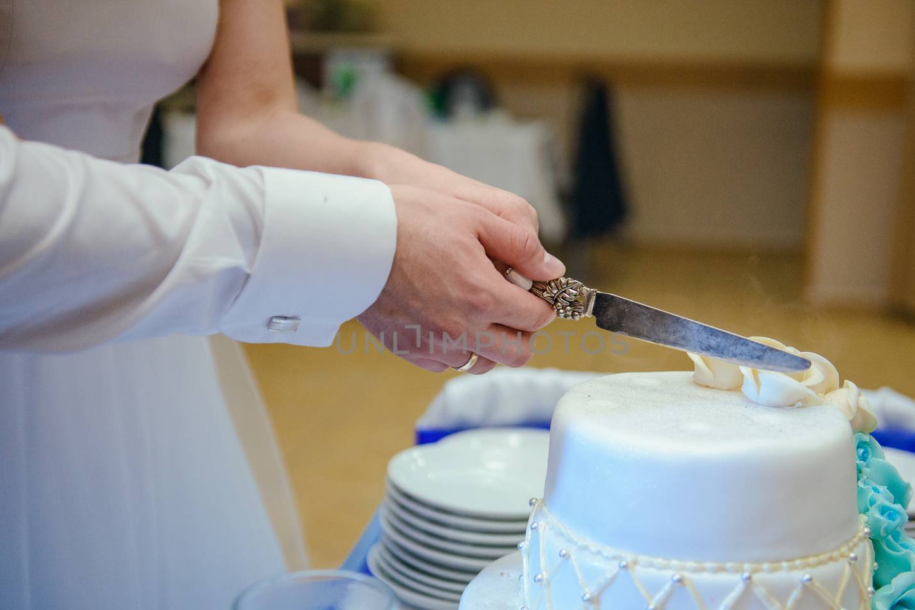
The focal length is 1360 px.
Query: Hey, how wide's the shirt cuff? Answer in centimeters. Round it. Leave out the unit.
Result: 8
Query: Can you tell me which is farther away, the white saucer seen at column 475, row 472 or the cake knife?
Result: white saucer
